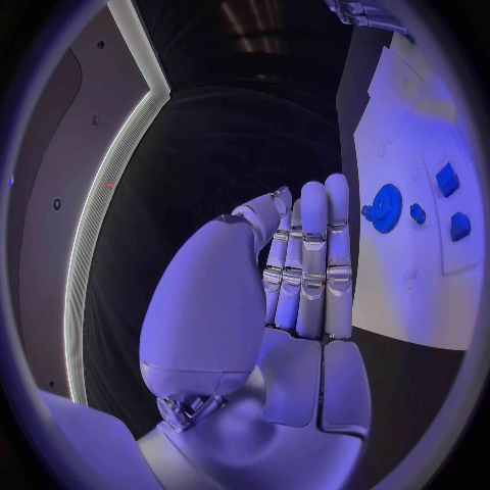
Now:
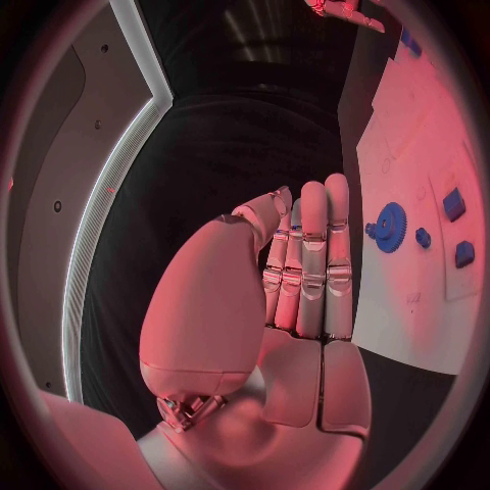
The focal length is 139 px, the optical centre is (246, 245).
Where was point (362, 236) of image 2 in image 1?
[359, 220]
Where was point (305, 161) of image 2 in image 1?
[304, 150]
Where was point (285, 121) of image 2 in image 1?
[283, 111]
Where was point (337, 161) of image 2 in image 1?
[335, 150]
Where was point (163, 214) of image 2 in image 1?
[163, 206]
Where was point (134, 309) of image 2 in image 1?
[135, 302]
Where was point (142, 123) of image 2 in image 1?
[139, 117]
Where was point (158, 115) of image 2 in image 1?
[156, 108]
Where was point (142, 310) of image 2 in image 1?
[143, 303]
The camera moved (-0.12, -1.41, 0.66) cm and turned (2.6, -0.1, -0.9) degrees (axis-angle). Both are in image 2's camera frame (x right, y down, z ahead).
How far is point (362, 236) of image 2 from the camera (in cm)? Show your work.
In image 1: (359, 220)
Lens distortion: too large to triangulate
Depth by eye ≈ 23.0 cm
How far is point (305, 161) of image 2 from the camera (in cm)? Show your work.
In image 1: (304, 150)
Lens distortion: too large to triangulate
Depth by eye ≈ 67.5 cm
